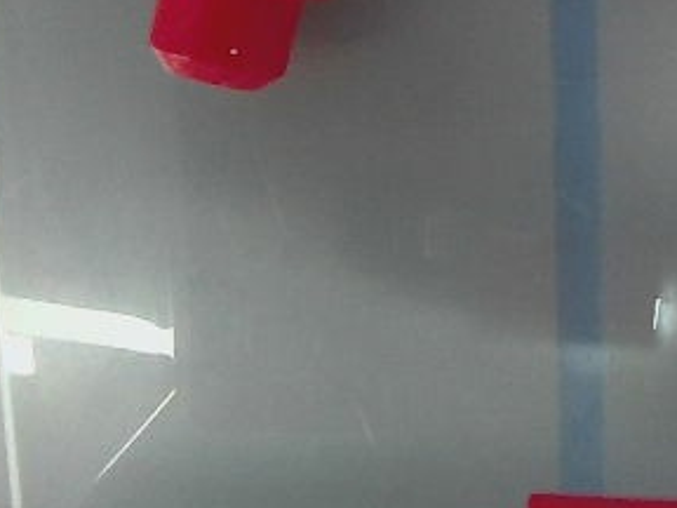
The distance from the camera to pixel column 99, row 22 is 9.8 inches.
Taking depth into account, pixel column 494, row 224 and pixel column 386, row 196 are 1.0 inches apart.
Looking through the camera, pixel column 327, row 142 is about 9.8 inches away.
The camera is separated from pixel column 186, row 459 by 10.8 inches.
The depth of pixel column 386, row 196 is 9.8 inches.
